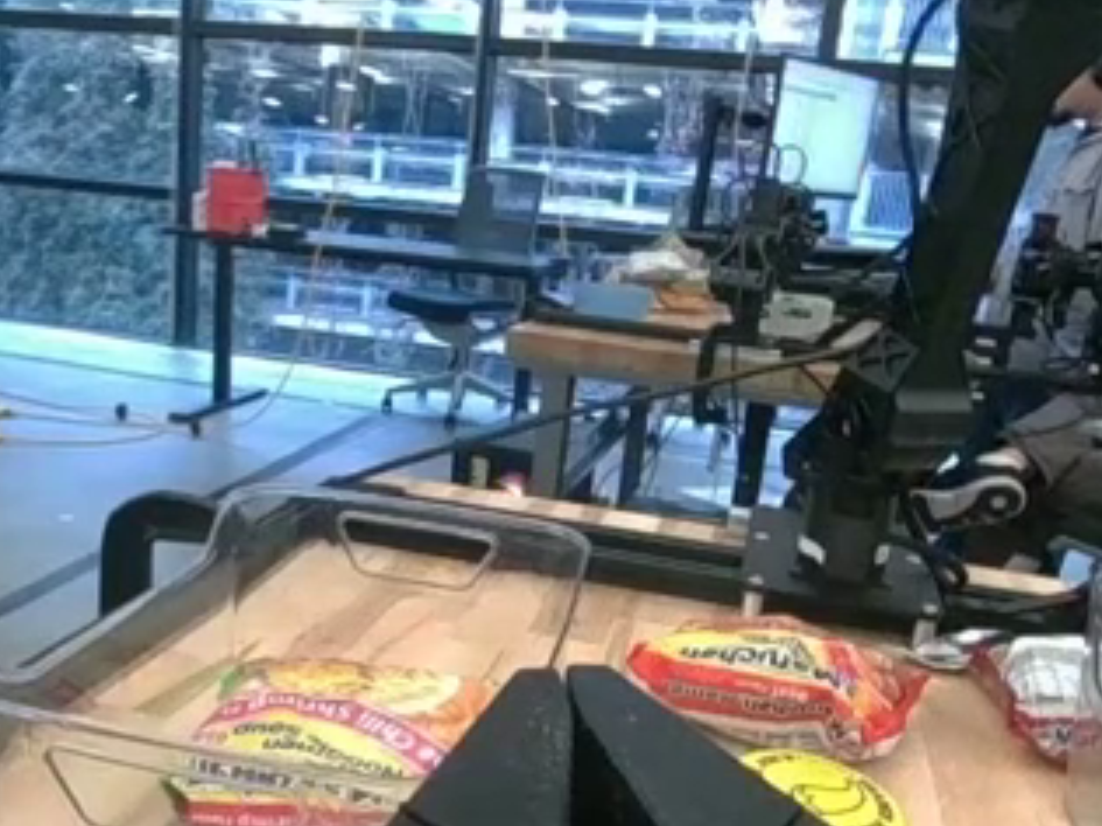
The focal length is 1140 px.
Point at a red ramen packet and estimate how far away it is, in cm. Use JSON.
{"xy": [764, 680], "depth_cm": 53.4}
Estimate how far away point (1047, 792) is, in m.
0.541
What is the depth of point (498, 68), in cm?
454.6
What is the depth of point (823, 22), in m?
4.269
